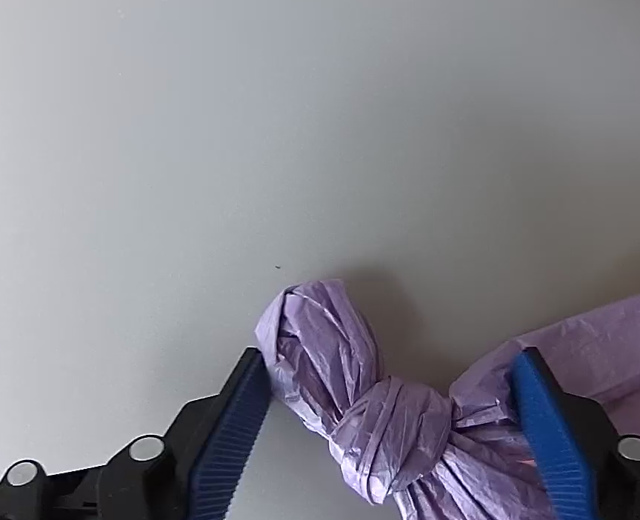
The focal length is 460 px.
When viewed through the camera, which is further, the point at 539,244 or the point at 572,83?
the point at 572,83

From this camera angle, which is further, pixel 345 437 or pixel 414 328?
pixel 414 328

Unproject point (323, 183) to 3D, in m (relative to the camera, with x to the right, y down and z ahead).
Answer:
(0.001, -0.026, 0.152)

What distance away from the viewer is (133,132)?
159mm

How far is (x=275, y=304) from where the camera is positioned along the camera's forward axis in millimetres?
117

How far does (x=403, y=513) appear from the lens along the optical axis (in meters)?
0.10

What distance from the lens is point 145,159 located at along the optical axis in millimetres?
154

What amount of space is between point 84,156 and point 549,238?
0.17 metres

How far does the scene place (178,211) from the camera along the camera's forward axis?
14.5cm

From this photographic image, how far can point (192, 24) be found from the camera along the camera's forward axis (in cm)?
18.7

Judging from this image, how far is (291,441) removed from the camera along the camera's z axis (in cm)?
11.7

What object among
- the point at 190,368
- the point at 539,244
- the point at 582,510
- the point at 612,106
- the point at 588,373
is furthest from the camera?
the point at 612,106

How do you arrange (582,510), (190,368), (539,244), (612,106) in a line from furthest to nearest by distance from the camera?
(612,106)
(539,244)
(190,368)
(582,510)

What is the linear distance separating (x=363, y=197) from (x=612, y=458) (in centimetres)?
11.0

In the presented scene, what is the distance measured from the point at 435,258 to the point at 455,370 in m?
0.04

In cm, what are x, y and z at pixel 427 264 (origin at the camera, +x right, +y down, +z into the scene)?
(3.4, 0.2, 14.1)

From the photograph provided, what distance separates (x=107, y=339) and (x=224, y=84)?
10.6 centimetres

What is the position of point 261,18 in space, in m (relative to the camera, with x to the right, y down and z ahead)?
(-0.030, -0.110, 0.189)

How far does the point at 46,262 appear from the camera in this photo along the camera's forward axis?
13.6 centimetres

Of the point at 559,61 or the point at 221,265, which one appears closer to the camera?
the point at 221,265

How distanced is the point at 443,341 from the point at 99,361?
104mm

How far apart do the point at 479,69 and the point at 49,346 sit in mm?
201

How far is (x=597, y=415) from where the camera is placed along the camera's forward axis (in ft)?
0.24
